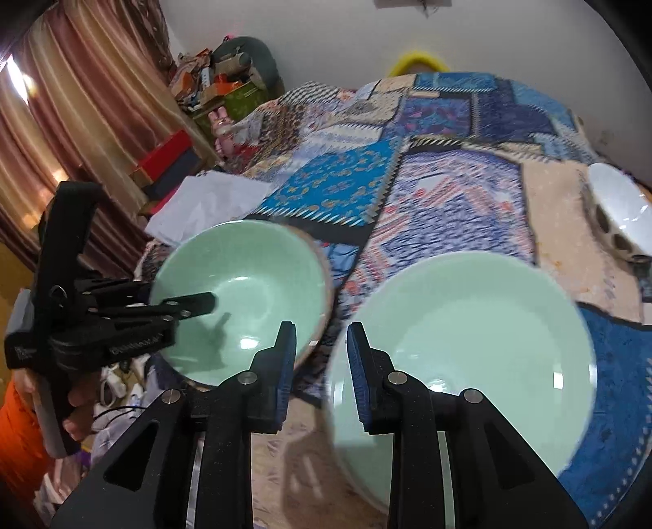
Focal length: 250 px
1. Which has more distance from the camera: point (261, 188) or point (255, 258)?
Point (261, 188).
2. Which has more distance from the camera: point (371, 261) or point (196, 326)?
Point (371, 261).
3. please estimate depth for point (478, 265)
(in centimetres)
16.3 cm.
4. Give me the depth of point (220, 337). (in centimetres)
17.0 cm.
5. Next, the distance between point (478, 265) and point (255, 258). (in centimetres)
16.7 cm.
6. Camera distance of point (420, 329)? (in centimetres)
16.6 cm.
